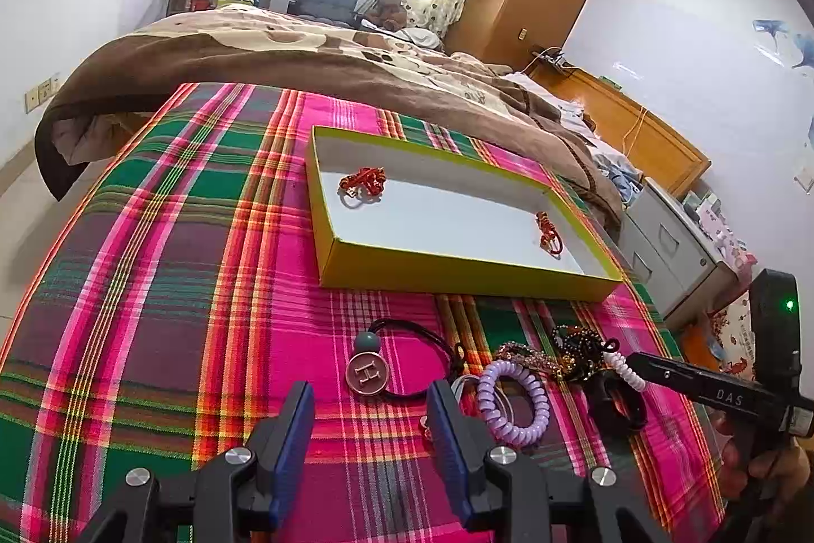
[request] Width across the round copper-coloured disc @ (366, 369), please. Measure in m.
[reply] 0.020 meters.
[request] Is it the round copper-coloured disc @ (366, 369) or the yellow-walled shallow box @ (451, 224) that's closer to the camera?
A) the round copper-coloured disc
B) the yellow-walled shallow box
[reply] A
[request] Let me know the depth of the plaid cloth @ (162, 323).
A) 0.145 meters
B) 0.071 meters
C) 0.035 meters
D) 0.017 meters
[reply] A
